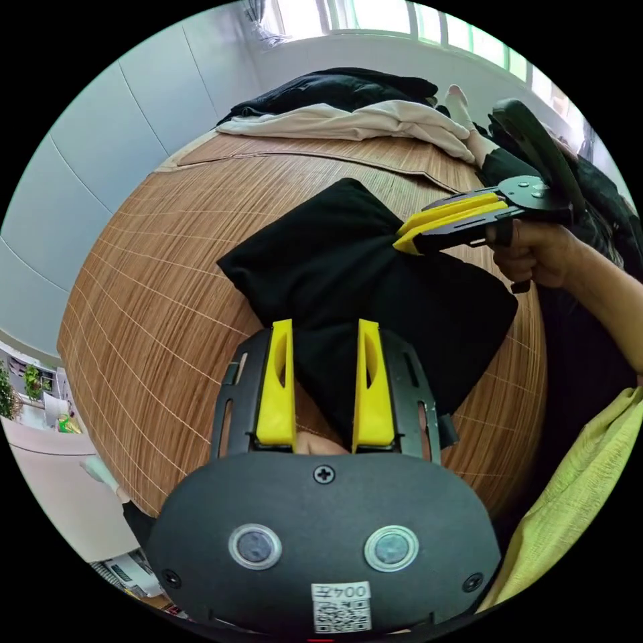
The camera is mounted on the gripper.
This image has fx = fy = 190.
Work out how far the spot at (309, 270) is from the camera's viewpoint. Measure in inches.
Maybe 8.2in.
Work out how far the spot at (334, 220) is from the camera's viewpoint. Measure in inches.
Maybe 8.4in.
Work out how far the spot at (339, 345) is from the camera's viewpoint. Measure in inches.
Maybe 7.4in.
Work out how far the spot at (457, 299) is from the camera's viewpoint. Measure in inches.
Maybe 7.6in.
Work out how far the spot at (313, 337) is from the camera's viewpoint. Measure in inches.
Maybe 7.6in.
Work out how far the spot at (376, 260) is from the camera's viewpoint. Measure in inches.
Maybe 8.1in.
